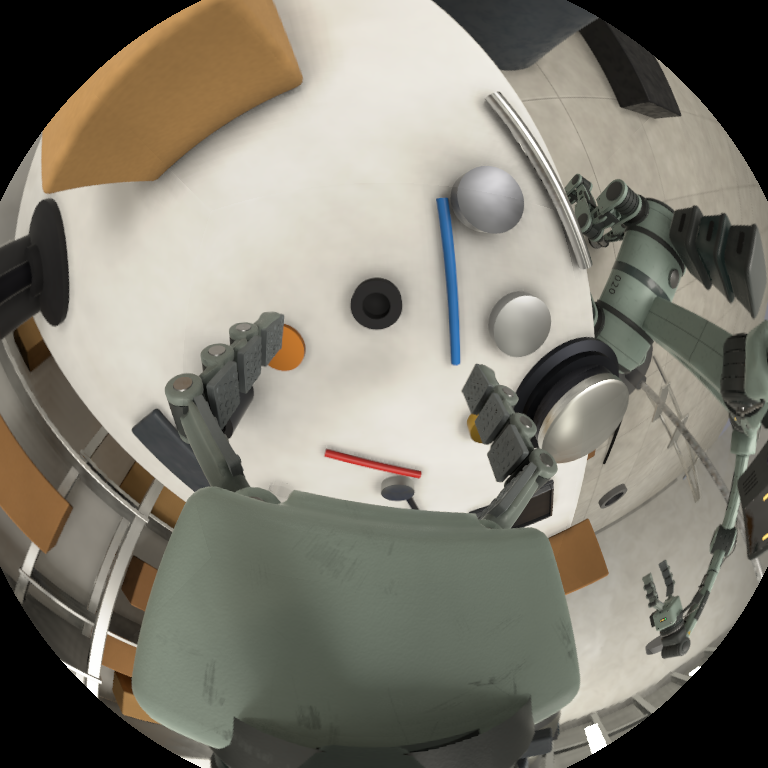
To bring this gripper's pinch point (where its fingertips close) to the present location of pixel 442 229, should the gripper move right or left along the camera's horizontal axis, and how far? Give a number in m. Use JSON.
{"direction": "right", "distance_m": 0.049}

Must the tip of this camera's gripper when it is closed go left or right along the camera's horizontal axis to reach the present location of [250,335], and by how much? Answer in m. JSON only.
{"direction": "left", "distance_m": 0.059}

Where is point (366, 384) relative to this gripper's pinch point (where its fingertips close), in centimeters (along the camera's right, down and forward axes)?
(-1.6, 1.8, 12.3)

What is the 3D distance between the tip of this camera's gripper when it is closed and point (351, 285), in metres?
0.096

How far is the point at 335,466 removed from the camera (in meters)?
0.357

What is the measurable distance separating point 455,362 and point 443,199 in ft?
0.492

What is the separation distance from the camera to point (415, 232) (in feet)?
0.602

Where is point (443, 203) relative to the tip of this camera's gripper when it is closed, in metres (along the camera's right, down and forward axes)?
(0.049, -0.122, 0.012)

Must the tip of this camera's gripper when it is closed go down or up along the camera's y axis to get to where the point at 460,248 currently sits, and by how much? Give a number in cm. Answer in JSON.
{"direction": "up", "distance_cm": 9.7}

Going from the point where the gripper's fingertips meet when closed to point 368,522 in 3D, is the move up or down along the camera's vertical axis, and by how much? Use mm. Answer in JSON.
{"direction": "down", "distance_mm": 44}

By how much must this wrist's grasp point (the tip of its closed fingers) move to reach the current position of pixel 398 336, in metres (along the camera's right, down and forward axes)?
(0.016, -0.027, 0.091)

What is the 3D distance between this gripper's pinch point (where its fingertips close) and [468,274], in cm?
12.2

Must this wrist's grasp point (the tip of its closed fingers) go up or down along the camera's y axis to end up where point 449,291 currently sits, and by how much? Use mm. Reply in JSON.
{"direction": "up", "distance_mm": 61}

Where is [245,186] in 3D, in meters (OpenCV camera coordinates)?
(-0.120, -0.171, 0.152)

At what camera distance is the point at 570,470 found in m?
0.383

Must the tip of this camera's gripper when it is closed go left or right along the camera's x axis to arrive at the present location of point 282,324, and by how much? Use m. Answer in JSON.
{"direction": "left", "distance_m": 0.055}

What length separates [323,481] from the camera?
38.2 centimetres

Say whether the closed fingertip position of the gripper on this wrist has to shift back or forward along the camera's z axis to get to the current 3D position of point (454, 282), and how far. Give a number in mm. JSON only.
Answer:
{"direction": "forward", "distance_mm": 50}
